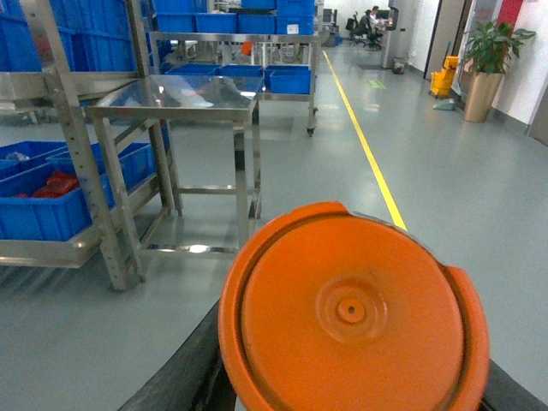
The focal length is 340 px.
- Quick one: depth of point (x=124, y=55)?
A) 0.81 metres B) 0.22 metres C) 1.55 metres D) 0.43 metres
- C)
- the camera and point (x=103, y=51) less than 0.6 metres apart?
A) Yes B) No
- B)
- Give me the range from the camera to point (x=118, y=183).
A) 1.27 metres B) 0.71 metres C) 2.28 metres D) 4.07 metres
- A)
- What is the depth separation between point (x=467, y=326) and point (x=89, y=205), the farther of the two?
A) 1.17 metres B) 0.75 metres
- A)
